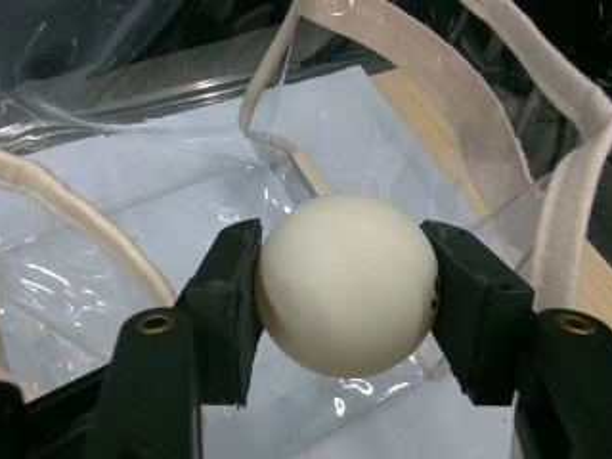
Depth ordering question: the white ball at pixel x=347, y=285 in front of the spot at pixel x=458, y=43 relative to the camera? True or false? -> True
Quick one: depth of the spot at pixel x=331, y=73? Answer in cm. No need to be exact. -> 40 centimeters
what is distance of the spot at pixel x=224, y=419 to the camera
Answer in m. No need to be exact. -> 0.25 meters
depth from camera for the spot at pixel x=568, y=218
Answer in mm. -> 99 millimeters
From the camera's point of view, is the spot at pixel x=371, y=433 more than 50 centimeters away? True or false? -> False
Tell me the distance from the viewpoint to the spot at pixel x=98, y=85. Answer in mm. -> 216 millimeters
